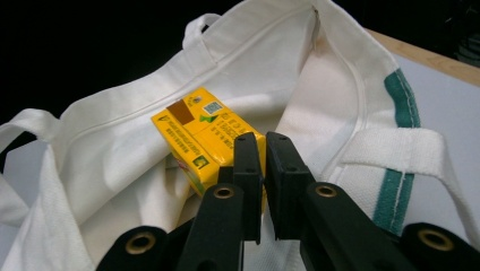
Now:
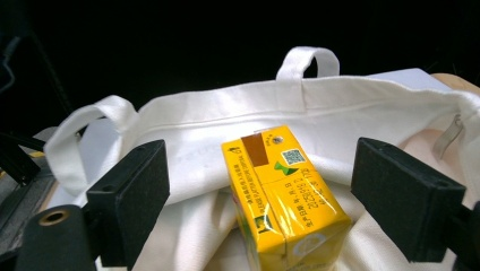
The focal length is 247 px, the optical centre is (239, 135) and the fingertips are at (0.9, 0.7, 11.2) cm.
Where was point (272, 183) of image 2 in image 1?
[201, 131]
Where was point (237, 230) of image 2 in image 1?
[194, 196]
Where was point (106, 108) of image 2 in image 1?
[23, 122]
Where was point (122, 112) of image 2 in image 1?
[42, 121]
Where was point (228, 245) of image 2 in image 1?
[189, 211]
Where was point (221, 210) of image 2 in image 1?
[174, 182]
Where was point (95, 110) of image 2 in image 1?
[11, 126]
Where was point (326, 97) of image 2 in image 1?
[227, 40]
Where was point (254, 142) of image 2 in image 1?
[178, 108]
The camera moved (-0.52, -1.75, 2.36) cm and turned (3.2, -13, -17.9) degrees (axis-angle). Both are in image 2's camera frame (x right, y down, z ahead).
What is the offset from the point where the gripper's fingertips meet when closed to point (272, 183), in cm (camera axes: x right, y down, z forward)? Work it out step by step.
Match in image 1: (201, 131)
Lens distortion: small
Corrected for the turn = (201, 131) rotated by (-3.2, 13, 17.9) degrees = (257, 142)
Disparity in y = 142 − 183 = -41 px
Pixels from centre = 142 − 135 = 7 px
Depth = (focal length × move down − pixels from centre × move ahead) / disparity = (247 × (-1.75) − 7 × 2.36) / (-41) = (-432.25 − 16.52) / (-41) = -448.77 / (-41) = 10.9 cm
Right of the camera = (x − centre x) × depth / focal length = (272 − 239) × 10.9 / 247 = 1.5 cm
Down from the camera = (y − centre y) × depth / focal length = (183 − 135) × 10.9 / 247 = 2.1 cm
From the fingertips = (right, down, depth) − fingertips = (1.5, 2.1, 10.9) − (0.9, 0.7, 11.2) = (0.6, 1.4, -0.3) cm
Between the fingers? maybe
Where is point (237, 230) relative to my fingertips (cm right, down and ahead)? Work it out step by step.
Match in image 1: (194, 196)
Lens distortion: small
Corrected for the turn = (194, 196) rotated by (-3.2, 13, 17.9) degrees = (231, 201)
Disparity in y = 201 − 230 = -29 px
Pixels from centre = 201 − 135 = 66 px
Depth = (focal length × move down − pixels from centre × move ahead) / disparity = (247 × (-1.75) − 66 × 2.36) / (-29) = (-432.25 − 155.76) / (-29) = -588.01 / (-29) = 20.3 cm
Right of the camera = (x − centre x) × depth / focal length = (237 − 239) × 20.3 / 247 = -0.2 cm
Down from the camera = (y − centre y) × depth / focal length = (230 − 135) × 20.3 / 247 = 7.8 cm
From the fingertips = (right, down, depth) − fingertips = (-0.2, 7.8, 20.3) − (0.9, 0.7, 11.2) = (-1.1, 7.1, 9.1) cm
Between the fingers? no
